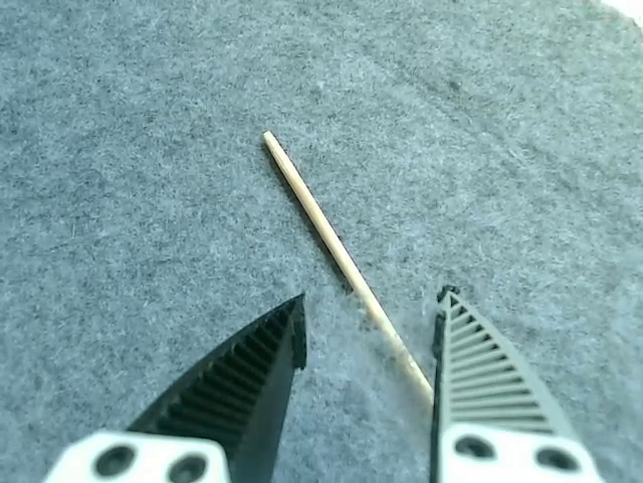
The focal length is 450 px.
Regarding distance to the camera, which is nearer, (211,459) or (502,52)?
(211,459)

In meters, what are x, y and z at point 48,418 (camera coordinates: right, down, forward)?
(-0.100, 0.065, 0.167)

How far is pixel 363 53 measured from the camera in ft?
0.700

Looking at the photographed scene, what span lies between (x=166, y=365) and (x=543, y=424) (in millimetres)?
134

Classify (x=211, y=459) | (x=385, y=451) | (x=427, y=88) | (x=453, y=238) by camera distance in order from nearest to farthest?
(x=211, y=459) → (x=385, y=451) → (x=453, y=238) → (x=427, y=88)

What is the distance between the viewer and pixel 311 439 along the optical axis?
16.4cm

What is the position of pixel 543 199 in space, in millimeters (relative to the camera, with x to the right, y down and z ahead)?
(92, -17, 190)

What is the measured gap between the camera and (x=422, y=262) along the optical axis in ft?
0.600

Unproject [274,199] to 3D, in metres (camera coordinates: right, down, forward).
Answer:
(-0.020, -0.018, 0.192)

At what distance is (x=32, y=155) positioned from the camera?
19.9 cm

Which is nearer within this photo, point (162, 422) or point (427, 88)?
point (162, 422)

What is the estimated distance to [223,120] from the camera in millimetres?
203

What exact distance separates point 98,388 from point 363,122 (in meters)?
0.151

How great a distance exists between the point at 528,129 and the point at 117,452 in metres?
0.195

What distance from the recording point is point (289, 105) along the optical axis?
0.673 ft

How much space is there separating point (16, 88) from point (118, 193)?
0.075 m

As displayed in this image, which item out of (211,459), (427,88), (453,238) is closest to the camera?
(211,459)

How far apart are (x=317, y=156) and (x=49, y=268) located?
119mm

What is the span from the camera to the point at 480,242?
0.185 m

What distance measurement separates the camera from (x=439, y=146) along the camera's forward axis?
19.8 centimetres

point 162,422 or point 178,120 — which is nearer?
point 162,422

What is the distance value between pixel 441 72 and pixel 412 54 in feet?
0.054

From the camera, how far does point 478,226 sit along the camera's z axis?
0.187 m
